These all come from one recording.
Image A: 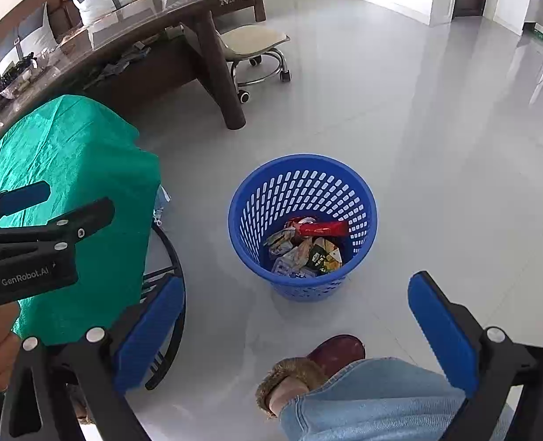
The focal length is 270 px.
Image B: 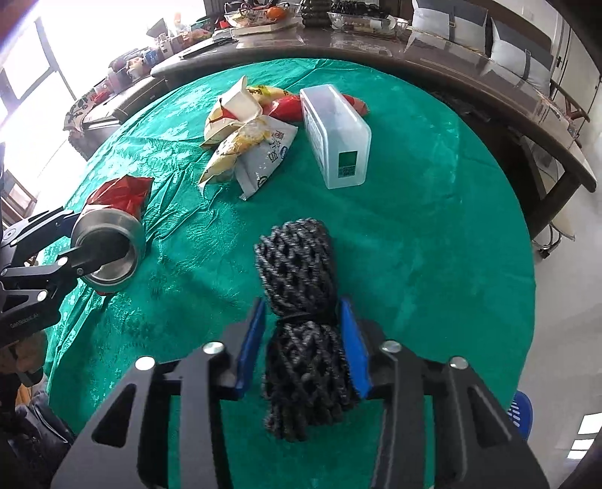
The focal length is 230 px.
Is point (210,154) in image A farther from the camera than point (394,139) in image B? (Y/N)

Y

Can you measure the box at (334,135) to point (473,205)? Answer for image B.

14.5 centimetres

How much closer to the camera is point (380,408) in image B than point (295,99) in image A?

86.2 centimetres

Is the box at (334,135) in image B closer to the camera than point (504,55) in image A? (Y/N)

Y

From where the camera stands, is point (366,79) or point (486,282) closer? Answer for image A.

point (486,282)

